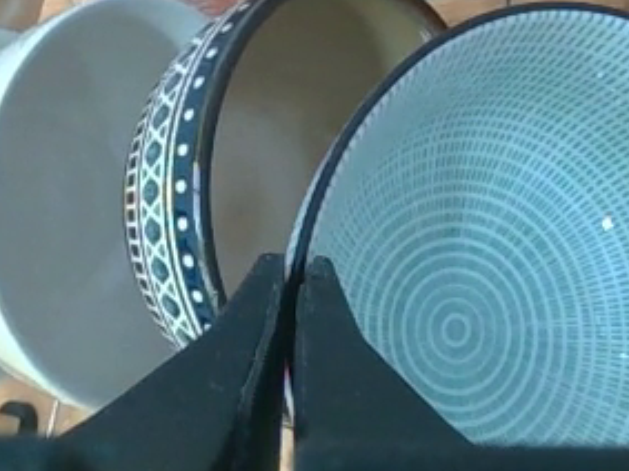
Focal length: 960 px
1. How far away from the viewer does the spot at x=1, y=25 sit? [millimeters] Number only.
394
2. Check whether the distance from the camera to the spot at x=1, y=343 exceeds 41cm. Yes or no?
No
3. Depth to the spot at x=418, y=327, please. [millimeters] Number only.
178
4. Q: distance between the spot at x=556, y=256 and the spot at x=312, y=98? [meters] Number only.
0.090
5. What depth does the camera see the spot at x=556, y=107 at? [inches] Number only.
6.9
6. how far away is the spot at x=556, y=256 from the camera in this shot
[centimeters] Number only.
18.5
